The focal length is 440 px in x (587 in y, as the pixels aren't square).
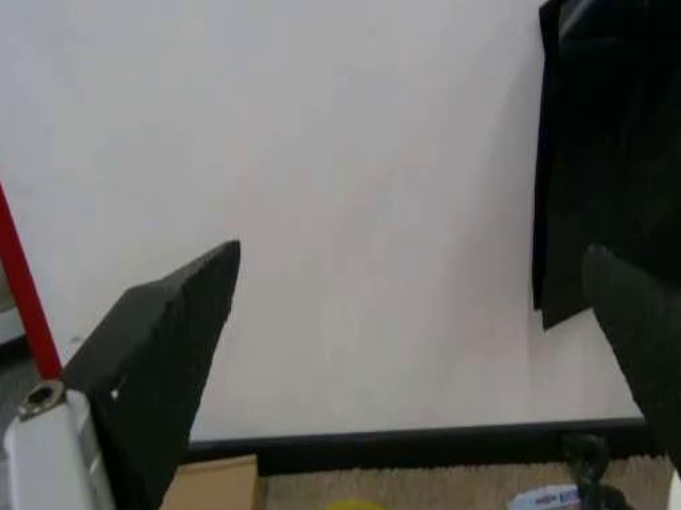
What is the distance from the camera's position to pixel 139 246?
55.3cm

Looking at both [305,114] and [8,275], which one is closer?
[305,114]

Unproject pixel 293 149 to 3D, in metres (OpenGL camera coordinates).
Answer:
(-0.051, 0.089, -0.499)

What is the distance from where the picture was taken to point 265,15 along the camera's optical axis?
456 millimetres

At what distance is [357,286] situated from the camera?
54.9 cm

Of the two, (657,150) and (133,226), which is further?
(133,226)

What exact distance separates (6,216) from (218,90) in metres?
0.298

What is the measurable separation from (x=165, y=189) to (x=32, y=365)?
1.873 ft

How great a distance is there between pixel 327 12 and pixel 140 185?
26.5cm

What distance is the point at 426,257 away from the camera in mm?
530

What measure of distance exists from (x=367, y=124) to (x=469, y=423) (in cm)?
35.3

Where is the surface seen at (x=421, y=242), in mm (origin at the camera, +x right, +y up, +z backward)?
(101, 11, -524)

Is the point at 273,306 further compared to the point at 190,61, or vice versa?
the point at 273,306

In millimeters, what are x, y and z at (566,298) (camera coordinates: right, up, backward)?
(264, -38, -484)

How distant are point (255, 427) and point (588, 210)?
48.6 centimetres

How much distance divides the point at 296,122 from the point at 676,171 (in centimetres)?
41.6

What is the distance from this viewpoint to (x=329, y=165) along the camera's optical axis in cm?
50.2

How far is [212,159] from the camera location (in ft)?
1.673

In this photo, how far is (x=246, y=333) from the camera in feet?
1.913

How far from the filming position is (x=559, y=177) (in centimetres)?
43.8

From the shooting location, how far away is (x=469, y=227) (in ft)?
1.683
